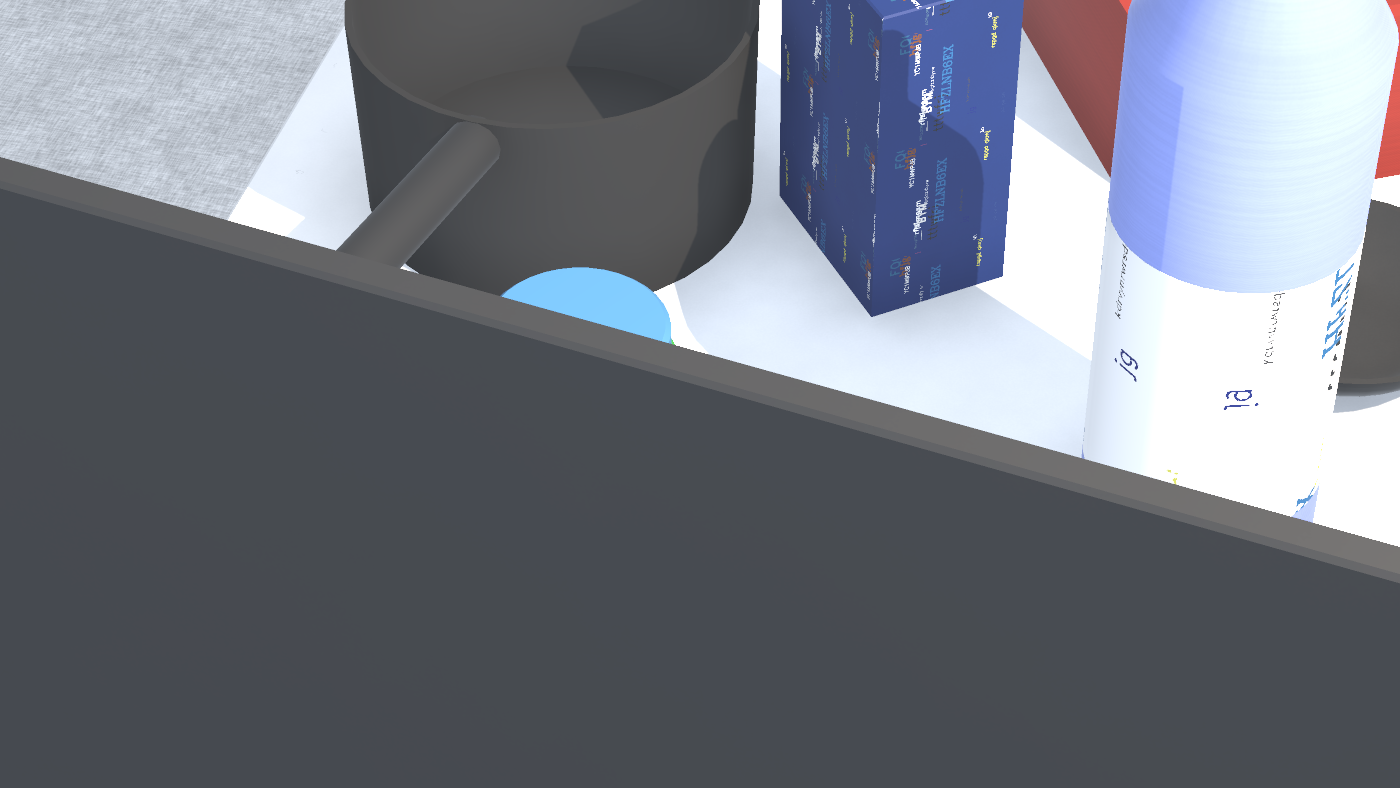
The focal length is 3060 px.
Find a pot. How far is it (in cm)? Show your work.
Position in the image: (553, 178)
Edge pixels: (362, 148), (753, 148)
Span in the image = 753 - 362 = 391 px
Actual span ≈ 16.1 cm
Depth = focal length * actual span / span in the image = 3060 * 16.1 / 391 = 126.0 cm
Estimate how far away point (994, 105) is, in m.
1.203
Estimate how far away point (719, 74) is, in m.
1.215
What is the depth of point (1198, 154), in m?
0.991
